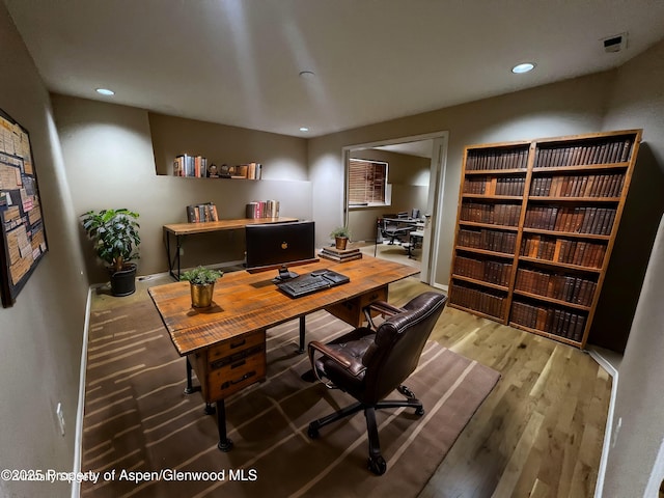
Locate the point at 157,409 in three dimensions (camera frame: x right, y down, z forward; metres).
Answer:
(-1.12, 1.02, 1.73)

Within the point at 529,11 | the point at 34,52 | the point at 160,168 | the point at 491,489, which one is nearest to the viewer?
the point at 491,489

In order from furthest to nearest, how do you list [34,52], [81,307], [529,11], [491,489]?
[81,307] → [34,52] → [529,11] → [491,489]

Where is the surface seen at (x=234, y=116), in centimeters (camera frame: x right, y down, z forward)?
(-140, -191, 392)

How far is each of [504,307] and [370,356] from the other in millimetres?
2345

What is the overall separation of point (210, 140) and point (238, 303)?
3.71 m

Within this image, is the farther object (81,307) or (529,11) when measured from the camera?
(81,307)

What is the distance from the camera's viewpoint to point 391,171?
7.28 meters

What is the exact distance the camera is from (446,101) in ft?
10.4

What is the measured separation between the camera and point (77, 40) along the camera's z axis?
1.91 metres

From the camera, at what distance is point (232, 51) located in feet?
6.72

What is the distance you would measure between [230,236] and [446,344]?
12.3 feet

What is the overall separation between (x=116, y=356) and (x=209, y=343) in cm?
169

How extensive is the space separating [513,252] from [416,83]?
1963 millimetres

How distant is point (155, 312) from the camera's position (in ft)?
9.77

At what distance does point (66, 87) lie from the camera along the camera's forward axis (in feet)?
9.20

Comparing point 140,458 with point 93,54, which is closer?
point 140,458

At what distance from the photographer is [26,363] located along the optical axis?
0.97 m

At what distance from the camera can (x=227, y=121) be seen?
4242 mm

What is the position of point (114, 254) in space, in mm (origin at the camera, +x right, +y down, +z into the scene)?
(-2619, 69, 3266)

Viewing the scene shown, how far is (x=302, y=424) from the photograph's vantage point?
1646 mm

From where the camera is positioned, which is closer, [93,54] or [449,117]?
[93,54]

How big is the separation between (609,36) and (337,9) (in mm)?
1838
